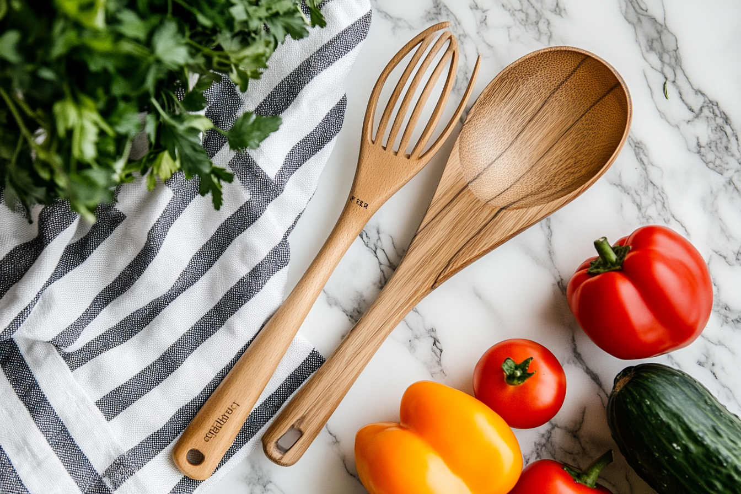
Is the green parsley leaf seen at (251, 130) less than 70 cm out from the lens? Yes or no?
yes
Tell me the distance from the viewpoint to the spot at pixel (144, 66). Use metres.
0.281 m
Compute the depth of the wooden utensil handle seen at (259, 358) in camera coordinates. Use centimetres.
40.4 cm
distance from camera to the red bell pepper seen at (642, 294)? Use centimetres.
41.5 cm
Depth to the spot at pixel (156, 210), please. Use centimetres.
39.5 cm
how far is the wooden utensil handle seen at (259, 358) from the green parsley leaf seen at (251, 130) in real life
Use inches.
5.5 in
